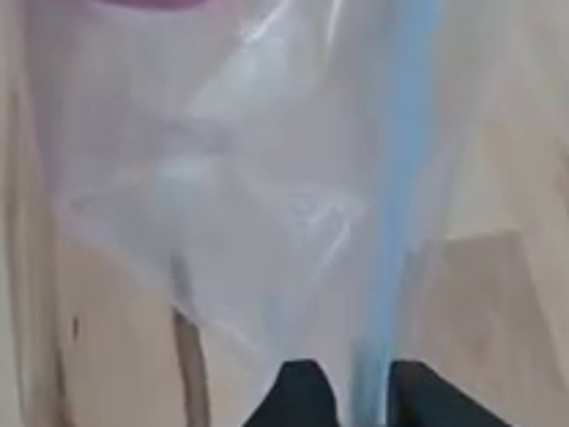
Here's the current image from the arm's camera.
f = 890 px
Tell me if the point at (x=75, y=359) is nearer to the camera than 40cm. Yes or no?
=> yes
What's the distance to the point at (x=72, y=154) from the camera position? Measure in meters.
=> about 0.234m
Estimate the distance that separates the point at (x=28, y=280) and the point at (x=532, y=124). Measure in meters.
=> about 0.142m
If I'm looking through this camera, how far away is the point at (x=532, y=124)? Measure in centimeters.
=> about 25.2cm
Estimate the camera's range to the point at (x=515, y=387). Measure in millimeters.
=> about 222mm
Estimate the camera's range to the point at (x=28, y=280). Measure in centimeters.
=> about 22.0cm
